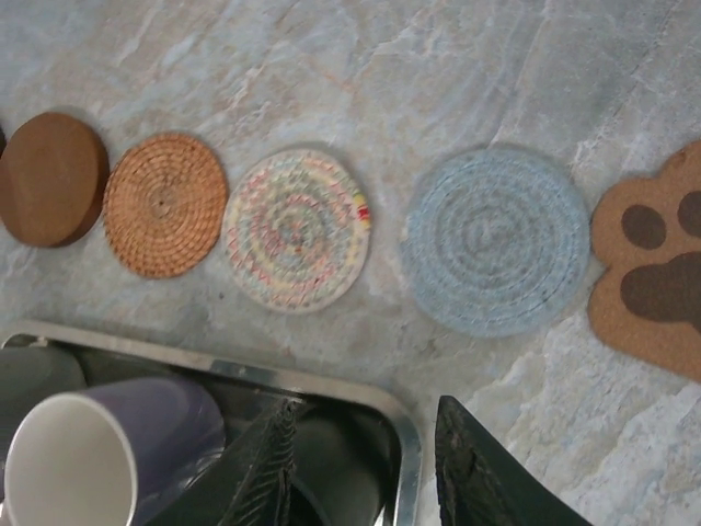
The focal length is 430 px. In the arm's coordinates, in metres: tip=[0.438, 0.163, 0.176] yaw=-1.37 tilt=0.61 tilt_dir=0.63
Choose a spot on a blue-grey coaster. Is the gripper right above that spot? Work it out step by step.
Blue-grey coaster: at (495, 243)
Going straight down, the gripper lands at: (440, 346)
Gap right in the picture ≈ 0.033 m
Gap up in the picture ≈ 0.060 m
Picture right, in the arm's axes = (cos(yaw), sin(yaw)) = (cos(-1.37), sin(-1.37)) = (0.199, -0.980)
Picture up, in the arm's axes = (-sin(yaw), cos(yaw)) = (0.980, 0.199)
Move = gap right * picture right + gap up * picture up = 0.033 * (0.199, -0.980) + 0.060 * (0.980, 0.199) = (0.065, -0.020) m
Target = tip + move = (0.438, 0.163) + (0.065, -0.020) = (0.503, 0.143) m
Length of the move = sqrt(0.065^2 + (-0.020)^2) = 0.068 m
Lined up (within 0.02 m)? 0.068 >= 0.02, so no
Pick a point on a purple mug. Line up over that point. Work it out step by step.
Purple mug: at (103, 455)
Going straight down, the gripper lands at: (440, 346)
Gap right in the picture ≈ -0.207 m
Gap up in the picture ≈ -0.069 m
Picture right, in the arm's axes = (cos(yaw), sin(yaw)) = (cos(-1.37), sin(-1.37)) = (0.199, -0.980)
Picture up, in the arm's axes = (-sin(yaw), cos(yaw)) = (0.980, 0.199)
Move = gap right * picture right + gap up * picture up = -0.207 * (0.199, -0.980) + (-0.069) * (0.980, 0.199) = (-0.109, 0.189) m
Target = tip + move = (0.438, 0.163) + (-0.109, 0.189) = (0.329, 0.352) m
Length of the move = sqrt((-0.109)^2 + 0.189^2) = 0.218 m
Lined up to begin with (within 0.02 m)? 0.218 >= 0.02, so no
